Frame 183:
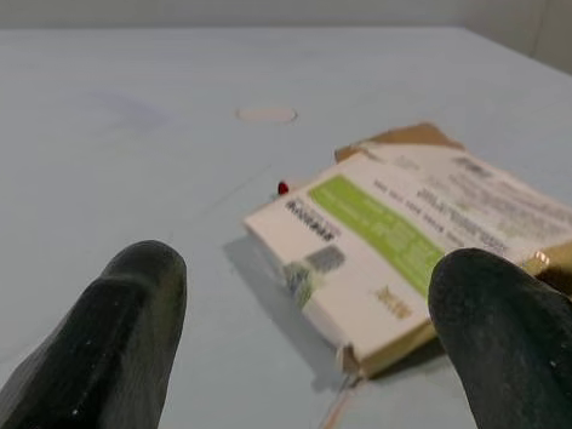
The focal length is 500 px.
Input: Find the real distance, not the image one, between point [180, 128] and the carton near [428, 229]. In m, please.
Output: 0.24 meters
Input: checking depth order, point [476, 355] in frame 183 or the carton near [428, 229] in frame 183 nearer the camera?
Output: point [476, 355] in frame 183
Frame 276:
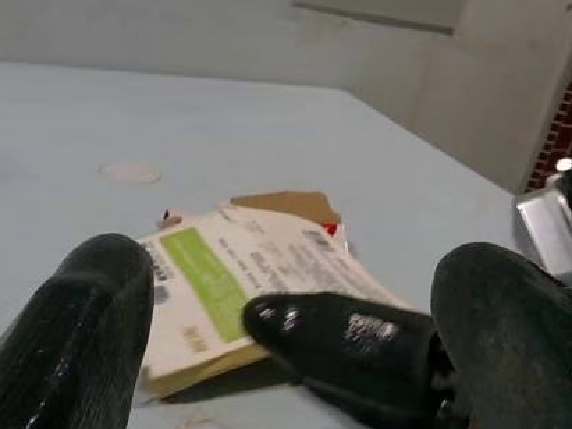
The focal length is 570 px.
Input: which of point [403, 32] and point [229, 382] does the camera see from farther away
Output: point [403, 32]
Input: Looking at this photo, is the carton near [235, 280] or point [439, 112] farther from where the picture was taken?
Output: point [439, 112]
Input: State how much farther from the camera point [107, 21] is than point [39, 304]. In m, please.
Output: 0.77 meters
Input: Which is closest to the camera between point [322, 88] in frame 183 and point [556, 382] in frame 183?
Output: point [556, 382] in frame 183
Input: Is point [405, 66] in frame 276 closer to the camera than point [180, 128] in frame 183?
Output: no
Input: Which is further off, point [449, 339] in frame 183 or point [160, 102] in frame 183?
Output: point [160, 102] in frame 183
